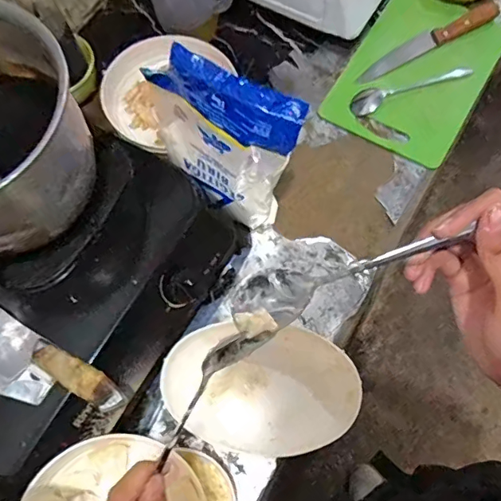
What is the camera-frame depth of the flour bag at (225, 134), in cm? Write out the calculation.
Edge pixels: (142, 71), (297, 143)
Real span parallel to the image plane ≈ 19.9 cm
Span in the image = √((297 - 142)² + (143 - 71)²) = 171 px
Focal length ≈ 490 px
Depth = focal length · real span / span in the image = 490 · 19.9 / 171 = 57.0 cm
